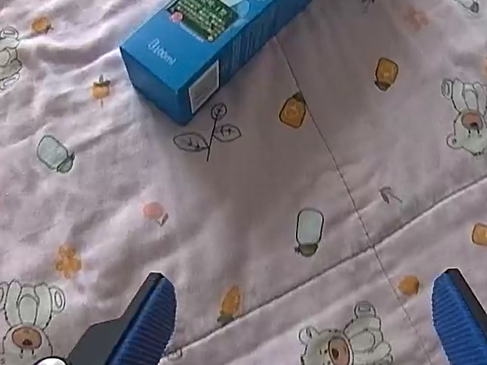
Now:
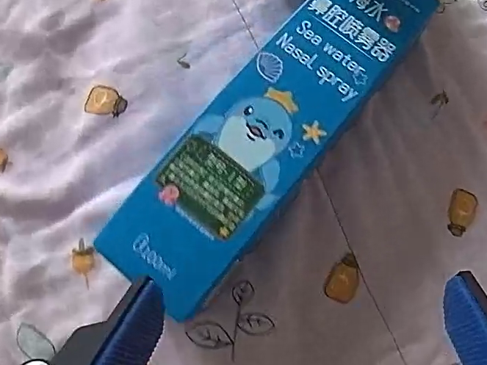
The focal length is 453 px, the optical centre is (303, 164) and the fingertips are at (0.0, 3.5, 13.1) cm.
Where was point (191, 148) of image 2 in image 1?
out of view
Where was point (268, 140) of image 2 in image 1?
out of view
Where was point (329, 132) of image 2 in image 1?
out of view
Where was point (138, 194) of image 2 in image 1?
[155, 17]
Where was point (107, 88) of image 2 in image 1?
out of view
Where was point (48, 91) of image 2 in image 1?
out of view
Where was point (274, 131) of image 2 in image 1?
out of view
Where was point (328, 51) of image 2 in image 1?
out of view
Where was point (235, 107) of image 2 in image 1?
out of view
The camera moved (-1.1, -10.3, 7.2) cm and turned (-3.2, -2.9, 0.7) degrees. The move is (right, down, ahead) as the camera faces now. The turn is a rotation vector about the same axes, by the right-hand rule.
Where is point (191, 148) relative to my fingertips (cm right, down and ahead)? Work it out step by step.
In image 1: out of view, so can't triangulate
Depth by eye ≈ 16.2 cm
Right of the camera = (x − centre x) × depth ÷ focal length = (191 − 303) × 16.2 ÷ 453 = -4.0 cm
Down from the camera = (y − centre y) × depth ÷ focal length = (148 − 164) × 16.2 ÷ 453 = -0.6 cm
Offset = (right, down, depth) − fingertips = (-4.0, -0.6, 16.2) − (0.0, 3.5, 13.1) = (-4.0, -4.1, 3.1) cm
If I closed now, would that point be between the fingertips? no
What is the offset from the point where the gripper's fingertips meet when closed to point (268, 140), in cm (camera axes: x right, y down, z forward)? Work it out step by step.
In image 1: out of view, so can't triangulate
Depth by eye ≈ 16.6 cm
Right of the camera = (x − centre x) × depth ÷ focal length = (268 − 303) × 16.6 ÷ 453 = -1.3 cm
Down from the camera = (y − centre y) × depth ÷ focal length = (140 − 164) × 16.6 ÷ 453 = -0.9 cm
Offset = (right, down, depth) − fingertips = (-1.3, -0.9, 16.6) − (0.0, 3.5, 13.1) = (-1.3, -4.4, 3.5) cm
If I closed now, would that point be between the fingertips? no
